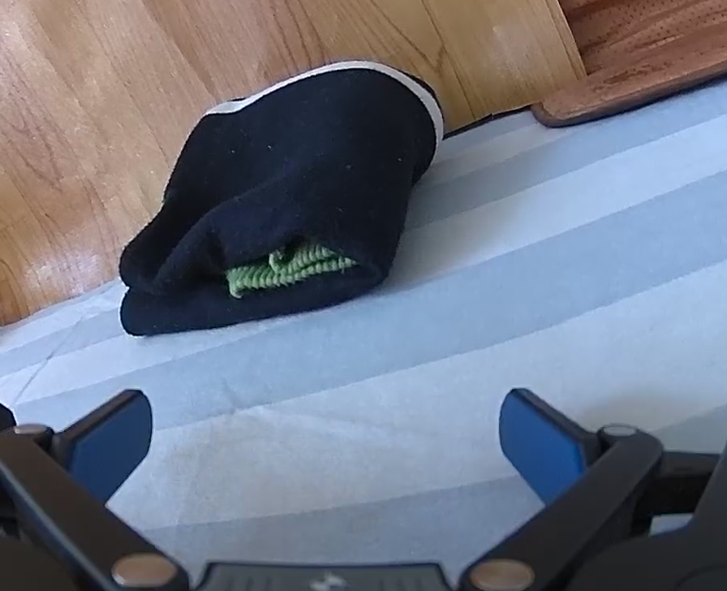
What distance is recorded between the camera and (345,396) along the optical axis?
0.728ft

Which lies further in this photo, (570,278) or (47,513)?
(570,278)

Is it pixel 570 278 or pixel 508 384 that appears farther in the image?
pixel 570 278

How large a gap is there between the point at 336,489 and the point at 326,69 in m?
0.284

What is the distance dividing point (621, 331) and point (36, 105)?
543mm

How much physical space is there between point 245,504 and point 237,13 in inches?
15.73

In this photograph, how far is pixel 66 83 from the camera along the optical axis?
486mm

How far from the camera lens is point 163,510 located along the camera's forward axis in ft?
0.677

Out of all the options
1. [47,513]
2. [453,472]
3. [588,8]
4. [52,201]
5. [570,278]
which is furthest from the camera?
[52,201]

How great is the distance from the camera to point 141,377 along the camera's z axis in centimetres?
31.9

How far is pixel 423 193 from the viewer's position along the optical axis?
36.2cm

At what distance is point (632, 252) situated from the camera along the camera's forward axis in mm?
214

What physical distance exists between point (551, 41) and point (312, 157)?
23.4 centimetres

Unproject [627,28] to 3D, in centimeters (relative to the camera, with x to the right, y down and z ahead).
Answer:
(20.9, -20.3, 40.5)

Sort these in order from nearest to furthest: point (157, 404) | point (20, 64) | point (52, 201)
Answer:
point (157, 404), point (20, 64), point (52, 201)

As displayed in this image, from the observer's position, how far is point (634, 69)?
0.363 m

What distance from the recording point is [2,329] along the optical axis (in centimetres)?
61.1

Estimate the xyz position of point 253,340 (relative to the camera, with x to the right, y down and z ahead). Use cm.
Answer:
(-5.4, 2.3, 29.5)

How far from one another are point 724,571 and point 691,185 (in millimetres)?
217

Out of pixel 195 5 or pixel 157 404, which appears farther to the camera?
pixel 195 5

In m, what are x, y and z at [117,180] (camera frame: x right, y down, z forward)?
(-0.235, -0.108, 0.536)

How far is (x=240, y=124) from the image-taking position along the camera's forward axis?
379mm
